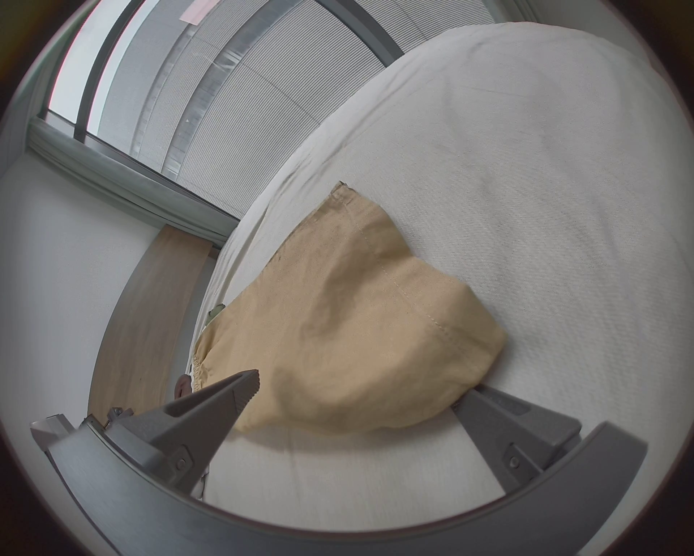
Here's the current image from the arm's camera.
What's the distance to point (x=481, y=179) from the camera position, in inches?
Approx. 4.1 in
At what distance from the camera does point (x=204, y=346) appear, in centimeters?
Approx. 32.1 cm
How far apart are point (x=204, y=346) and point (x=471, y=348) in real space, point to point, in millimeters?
Approx. 446 mm
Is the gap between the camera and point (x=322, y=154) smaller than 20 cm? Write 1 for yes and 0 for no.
0
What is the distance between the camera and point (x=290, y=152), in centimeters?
Approx. 92.0 cm
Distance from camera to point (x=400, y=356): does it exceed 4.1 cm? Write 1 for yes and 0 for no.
1
